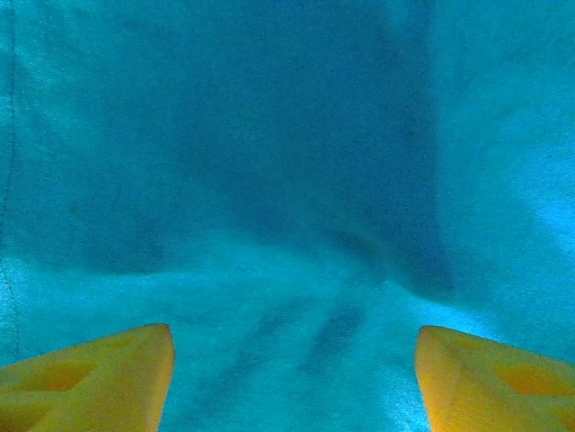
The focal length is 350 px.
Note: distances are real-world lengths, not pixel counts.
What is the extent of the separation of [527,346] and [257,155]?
0.106 metres

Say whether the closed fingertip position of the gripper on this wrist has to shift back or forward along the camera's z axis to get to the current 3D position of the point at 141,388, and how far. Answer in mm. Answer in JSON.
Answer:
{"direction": "back", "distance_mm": 17}

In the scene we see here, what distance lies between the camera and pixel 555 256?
4.12 inches

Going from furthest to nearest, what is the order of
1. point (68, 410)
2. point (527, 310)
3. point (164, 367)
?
point (527, 310)
point (164, 367)
point (68, 410)

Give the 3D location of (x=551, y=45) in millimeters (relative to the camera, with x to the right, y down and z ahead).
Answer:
(69, -44, 91)

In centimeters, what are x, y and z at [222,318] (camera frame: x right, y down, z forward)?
(-2.2, 3.4, 11.6)

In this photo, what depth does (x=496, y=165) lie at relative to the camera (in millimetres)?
99

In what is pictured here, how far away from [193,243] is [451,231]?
8.0cm

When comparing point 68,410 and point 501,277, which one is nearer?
point 68,410

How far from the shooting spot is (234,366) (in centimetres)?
12.0

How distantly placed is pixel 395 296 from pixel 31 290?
0.404 feet

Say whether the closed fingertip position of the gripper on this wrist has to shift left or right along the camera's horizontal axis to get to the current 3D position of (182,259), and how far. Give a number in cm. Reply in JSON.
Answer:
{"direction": "left", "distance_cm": 3.5}

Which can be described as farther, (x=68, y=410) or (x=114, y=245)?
(x=114, y=245)

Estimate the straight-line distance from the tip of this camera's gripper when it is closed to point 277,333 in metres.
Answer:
0.024

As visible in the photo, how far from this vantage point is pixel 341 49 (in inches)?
3.73

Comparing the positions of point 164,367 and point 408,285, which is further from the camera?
point 408,285

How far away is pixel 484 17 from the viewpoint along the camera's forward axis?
91 mm

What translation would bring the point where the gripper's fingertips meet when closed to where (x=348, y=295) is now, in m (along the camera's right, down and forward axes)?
(0.018, -0.009, 0.019)

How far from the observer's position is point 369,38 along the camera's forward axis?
0.094 m

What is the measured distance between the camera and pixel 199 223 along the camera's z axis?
0.359 ft

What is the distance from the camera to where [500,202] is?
0.102 metres

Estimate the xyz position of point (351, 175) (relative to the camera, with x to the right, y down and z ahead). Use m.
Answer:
(0.019, -0.012, 0.103)

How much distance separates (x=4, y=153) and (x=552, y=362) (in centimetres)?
15.5

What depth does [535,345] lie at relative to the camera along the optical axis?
0.112 metres

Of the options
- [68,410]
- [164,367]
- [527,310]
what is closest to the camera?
[68,410]

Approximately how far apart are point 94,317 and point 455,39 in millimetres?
141
